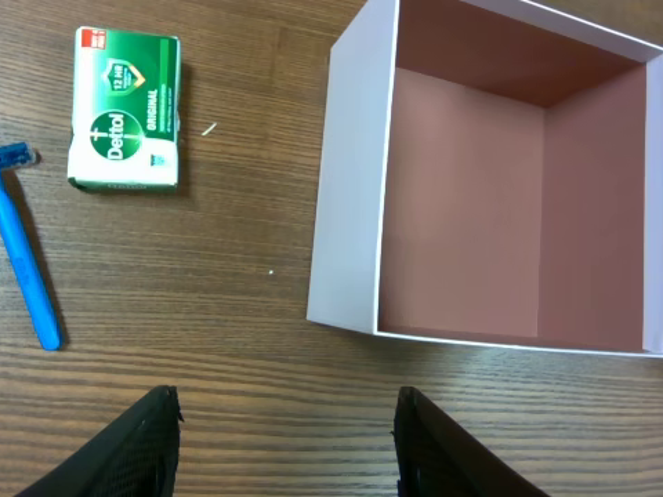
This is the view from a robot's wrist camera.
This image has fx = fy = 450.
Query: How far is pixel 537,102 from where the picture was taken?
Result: 373 mm
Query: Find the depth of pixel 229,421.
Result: 266 mm
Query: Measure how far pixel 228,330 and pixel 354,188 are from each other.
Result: 115 mm
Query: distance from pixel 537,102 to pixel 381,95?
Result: 205 mm
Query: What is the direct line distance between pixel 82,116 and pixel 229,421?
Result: 193 mm
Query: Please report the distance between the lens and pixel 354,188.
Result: 247 mm
